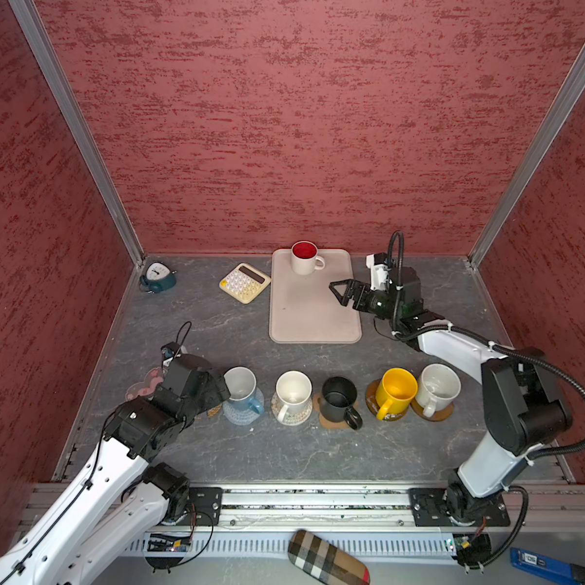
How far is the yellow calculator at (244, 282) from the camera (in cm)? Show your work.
Real size ≈ 12.7 cm
Edges: (231, 296), (258, 269)
Apparent size = √((258 − 231)² + (296 − 269)²) = 38 px
Focal length ≈ 350 px
Depth = focal length × real size / apparent size = 350 × 12.7 / 38 = 117.0 cm
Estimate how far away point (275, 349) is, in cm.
101.2
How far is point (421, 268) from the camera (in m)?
1.212
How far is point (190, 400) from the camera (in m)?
0.578
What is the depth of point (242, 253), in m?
1.272
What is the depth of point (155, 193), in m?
1.079
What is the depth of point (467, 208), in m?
1.106
